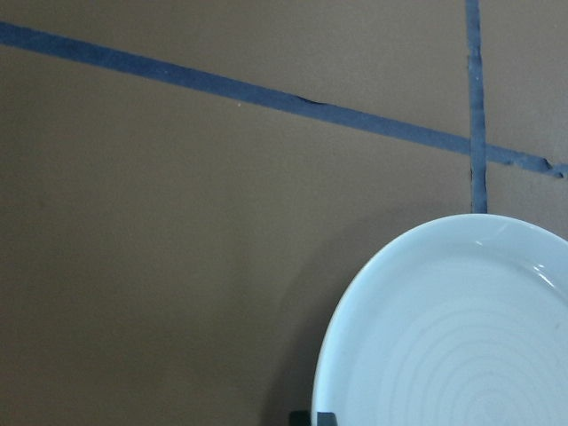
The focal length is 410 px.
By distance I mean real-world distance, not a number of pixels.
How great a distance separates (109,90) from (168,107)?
0.025 metres

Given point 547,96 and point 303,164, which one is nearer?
point 303,164

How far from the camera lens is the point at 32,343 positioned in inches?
5.81

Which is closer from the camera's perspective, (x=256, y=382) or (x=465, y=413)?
(x=256, y=382)

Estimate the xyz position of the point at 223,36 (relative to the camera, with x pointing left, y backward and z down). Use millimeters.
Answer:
(29, -196, -85)

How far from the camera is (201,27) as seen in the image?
194 mm

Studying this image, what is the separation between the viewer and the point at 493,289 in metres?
0.206

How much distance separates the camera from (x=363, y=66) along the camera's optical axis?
0.215 m

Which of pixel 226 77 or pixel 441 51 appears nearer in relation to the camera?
pixel 226 77

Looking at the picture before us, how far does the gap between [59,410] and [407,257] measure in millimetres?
151

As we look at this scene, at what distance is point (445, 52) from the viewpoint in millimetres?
233

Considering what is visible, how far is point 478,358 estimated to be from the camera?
0.198 metres

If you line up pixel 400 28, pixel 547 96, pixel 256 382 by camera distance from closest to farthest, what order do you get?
pixel 256 382 < pixel 400 28 < pixel 547 96

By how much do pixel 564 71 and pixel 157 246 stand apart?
266mm

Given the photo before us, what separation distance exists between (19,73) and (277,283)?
0.446ft

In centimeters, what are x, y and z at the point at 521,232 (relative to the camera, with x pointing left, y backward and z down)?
(-11.6, -20.2, 0.8)

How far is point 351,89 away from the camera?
0.690ft

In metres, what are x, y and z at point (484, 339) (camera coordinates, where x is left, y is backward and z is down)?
(-0.097, -0.201, 0.060)

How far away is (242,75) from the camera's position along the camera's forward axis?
194 millimetres

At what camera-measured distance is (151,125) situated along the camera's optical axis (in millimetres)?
177

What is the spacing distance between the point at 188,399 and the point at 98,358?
0.038m

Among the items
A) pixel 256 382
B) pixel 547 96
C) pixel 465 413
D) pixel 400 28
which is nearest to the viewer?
pixel 256 382
